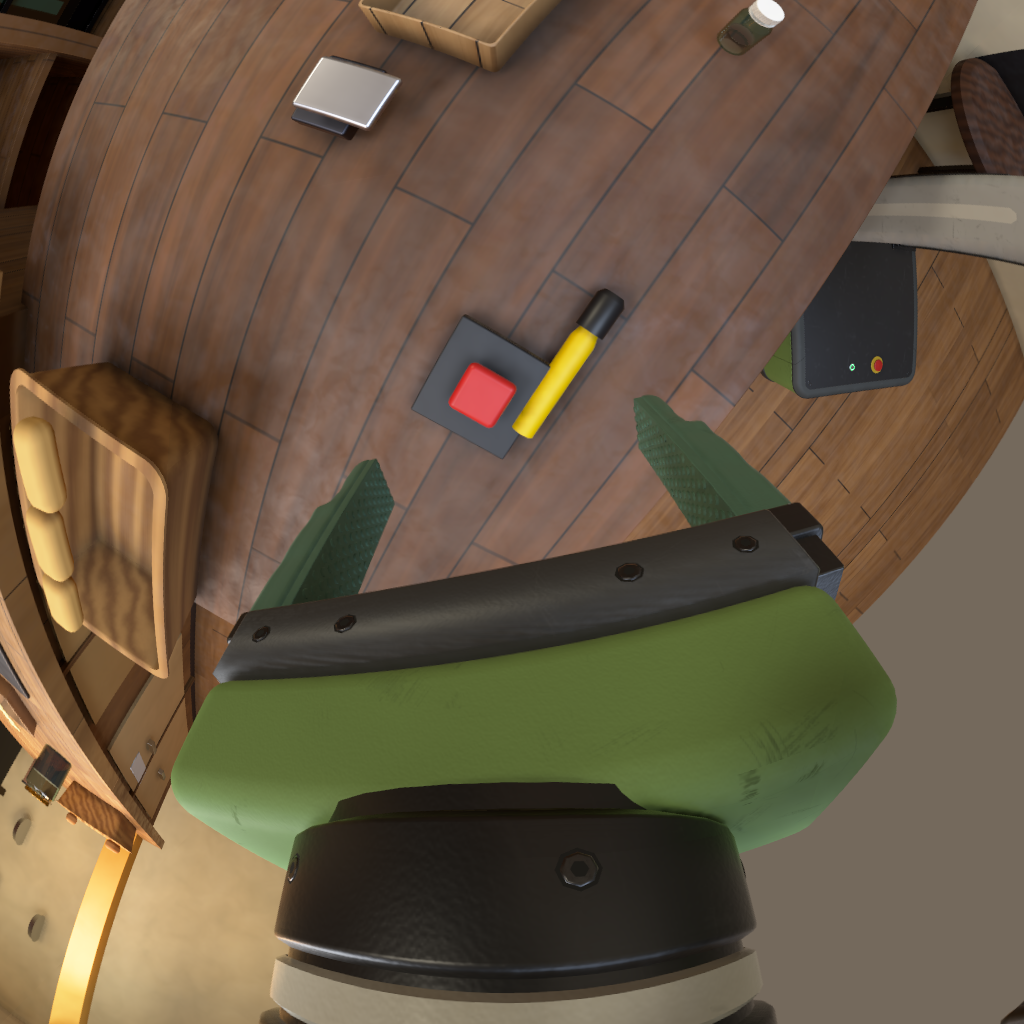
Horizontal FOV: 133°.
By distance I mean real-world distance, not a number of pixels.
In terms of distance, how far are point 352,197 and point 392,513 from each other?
326 millimetres

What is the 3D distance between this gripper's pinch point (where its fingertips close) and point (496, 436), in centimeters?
22.4

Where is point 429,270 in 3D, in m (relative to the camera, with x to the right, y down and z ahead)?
(-0.072, -0.211, 0.341)

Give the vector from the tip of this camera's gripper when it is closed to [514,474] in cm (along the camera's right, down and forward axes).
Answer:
(0.4, -1.3, 25.9)

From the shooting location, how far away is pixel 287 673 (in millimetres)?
66

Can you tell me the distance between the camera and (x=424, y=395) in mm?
383

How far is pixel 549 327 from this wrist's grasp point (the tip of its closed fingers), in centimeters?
23.3

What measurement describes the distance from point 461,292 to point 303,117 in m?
0.22

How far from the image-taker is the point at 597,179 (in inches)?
11.65

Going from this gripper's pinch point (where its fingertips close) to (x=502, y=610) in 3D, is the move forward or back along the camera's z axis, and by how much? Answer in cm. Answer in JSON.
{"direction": "back", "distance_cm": 11.6}

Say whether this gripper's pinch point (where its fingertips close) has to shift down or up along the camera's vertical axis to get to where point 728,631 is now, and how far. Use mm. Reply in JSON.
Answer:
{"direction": "down", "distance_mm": 41}

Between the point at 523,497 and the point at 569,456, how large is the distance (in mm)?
65

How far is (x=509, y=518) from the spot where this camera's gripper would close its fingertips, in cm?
28.8

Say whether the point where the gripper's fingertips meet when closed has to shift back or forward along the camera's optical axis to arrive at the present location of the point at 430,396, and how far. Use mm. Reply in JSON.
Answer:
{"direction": "forward", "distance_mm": 200}

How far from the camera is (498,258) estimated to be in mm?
336

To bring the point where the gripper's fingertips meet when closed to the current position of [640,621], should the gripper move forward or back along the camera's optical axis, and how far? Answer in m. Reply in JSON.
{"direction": "back", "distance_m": 0.124}

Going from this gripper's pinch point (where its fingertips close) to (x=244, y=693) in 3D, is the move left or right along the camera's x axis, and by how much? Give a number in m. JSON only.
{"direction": "left", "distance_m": 0.044}

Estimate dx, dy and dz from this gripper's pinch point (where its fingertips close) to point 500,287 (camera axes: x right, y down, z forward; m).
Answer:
(-0.008, -0.170, 0.166)

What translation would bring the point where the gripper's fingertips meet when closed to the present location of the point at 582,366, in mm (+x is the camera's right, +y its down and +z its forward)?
(66, -108, 201)

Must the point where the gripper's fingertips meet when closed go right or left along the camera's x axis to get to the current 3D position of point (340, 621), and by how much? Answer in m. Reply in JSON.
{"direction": "left", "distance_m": 0.029}
